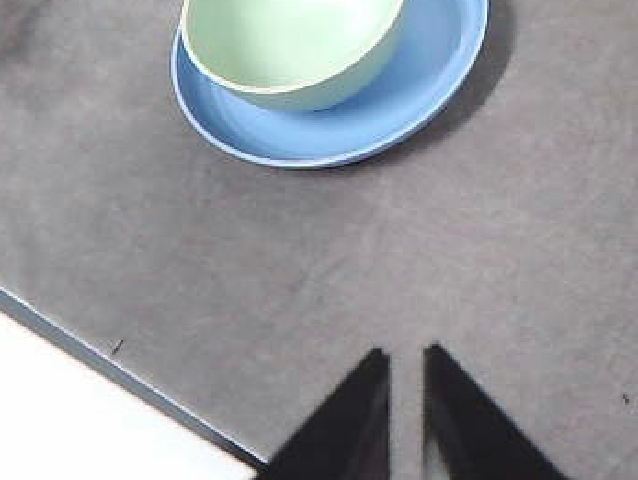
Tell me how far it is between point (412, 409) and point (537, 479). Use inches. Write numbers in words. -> thirteen inches
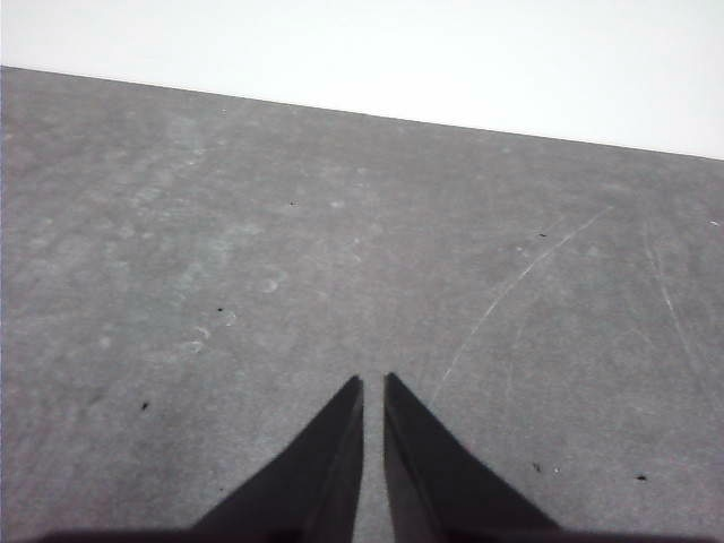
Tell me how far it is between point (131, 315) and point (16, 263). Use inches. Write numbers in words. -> four inches
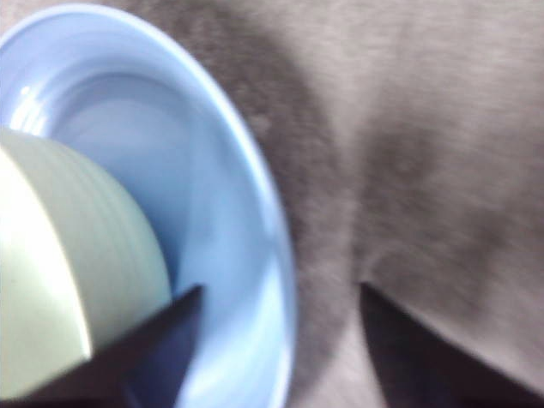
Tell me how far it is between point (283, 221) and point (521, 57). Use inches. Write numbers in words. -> three inches
